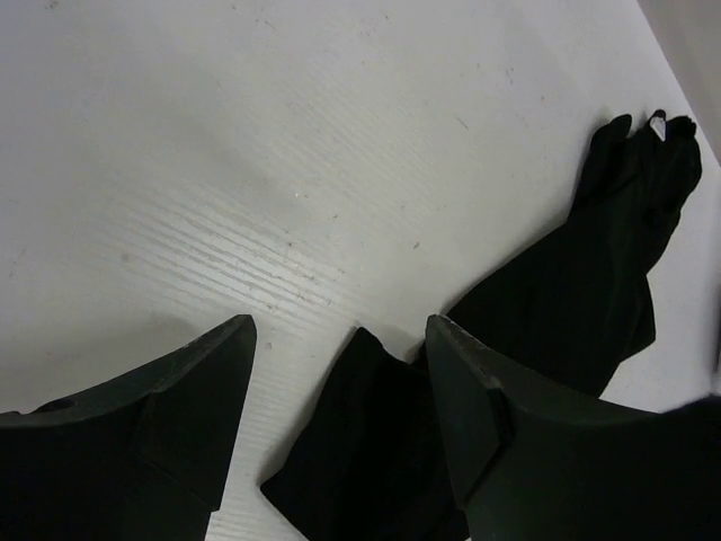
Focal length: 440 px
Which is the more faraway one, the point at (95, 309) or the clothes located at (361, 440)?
clothes located at (361, 440)

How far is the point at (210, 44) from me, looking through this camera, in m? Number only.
0.178

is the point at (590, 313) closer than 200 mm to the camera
No.

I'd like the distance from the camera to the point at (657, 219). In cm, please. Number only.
41.9

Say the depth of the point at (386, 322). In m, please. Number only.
0.233

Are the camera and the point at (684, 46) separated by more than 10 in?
Yes.

